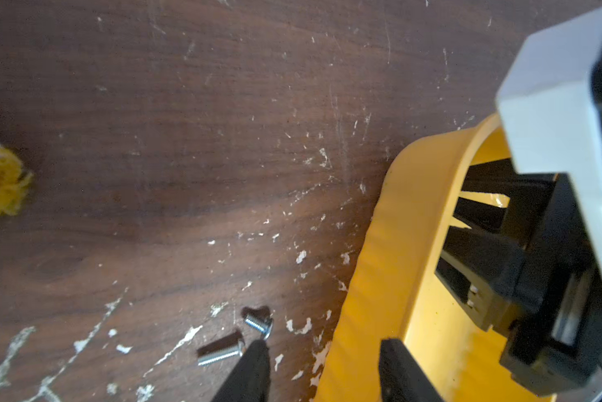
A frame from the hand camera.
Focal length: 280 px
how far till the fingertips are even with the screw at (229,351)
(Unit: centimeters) 3.5 cm
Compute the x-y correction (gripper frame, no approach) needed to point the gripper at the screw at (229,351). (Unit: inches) left by 1.9 in and down by 1.9 in
